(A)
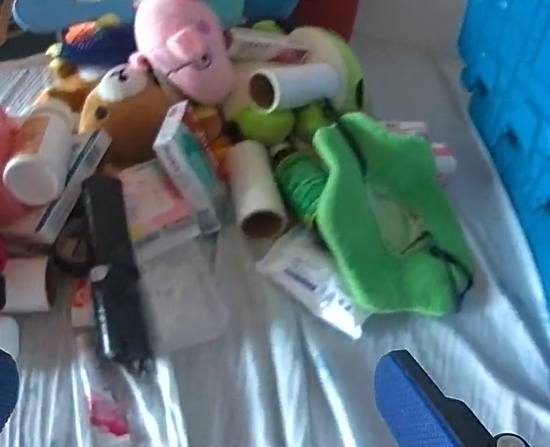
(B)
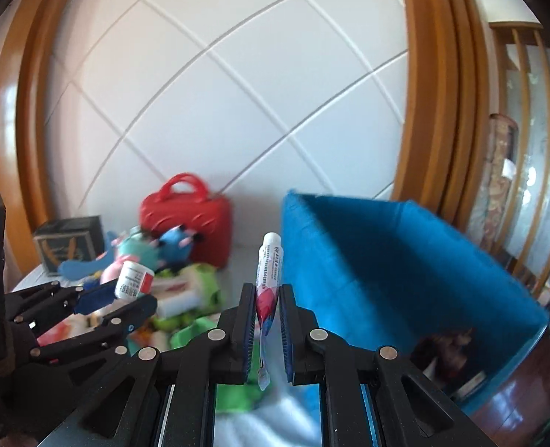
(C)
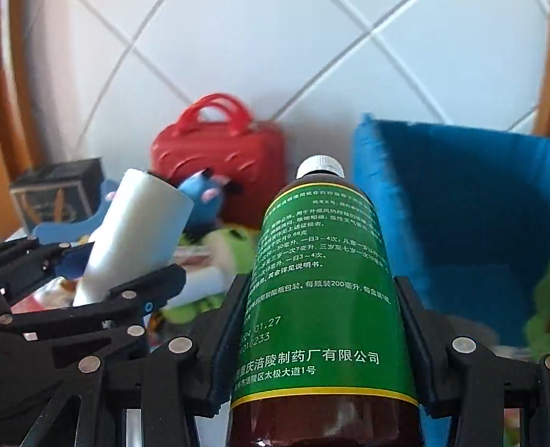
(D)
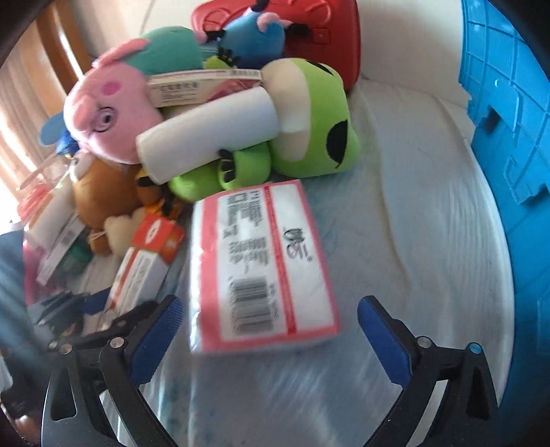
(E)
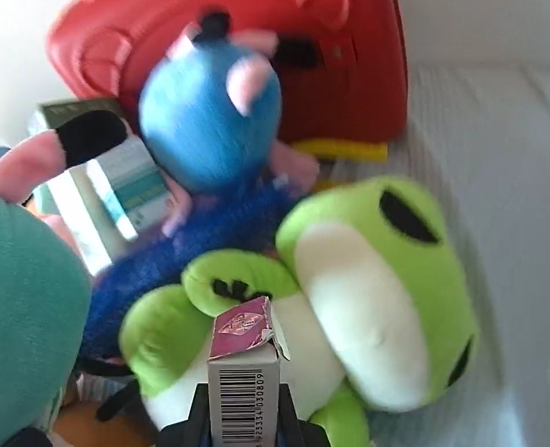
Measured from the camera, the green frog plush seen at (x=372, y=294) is 18.7 cm away.
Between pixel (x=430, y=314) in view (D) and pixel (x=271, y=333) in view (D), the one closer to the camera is pixel (x=271, y=333) in view (D).
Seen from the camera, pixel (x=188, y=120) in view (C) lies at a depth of 63.4 cm.
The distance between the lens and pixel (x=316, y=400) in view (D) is 13.6 cm.
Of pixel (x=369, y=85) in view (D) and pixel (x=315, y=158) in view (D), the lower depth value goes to pixel (x=315, y=158) in view (D).
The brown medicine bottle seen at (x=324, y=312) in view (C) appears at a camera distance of 8.7 cm.
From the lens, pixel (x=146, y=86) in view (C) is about 70.5 cm away.
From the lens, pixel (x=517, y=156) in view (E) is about 35.2 cm away.
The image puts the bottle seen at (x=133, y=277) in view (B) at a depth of 15.6 cm.
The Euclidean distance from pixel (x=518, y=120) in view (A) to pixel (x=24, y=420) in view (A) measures 54.5 cm.
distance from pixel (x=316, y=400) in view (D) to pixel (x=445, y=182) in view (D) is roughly 31.8 cm
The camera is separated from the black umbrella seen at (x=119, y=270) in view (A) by 30.6 cm.
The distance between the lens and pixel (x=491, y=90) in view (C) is 58.5 cm.
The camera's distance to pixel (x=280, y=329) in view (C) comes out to 8.8 cm.
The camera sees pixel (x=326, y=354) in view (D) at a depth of 15.7 cm.
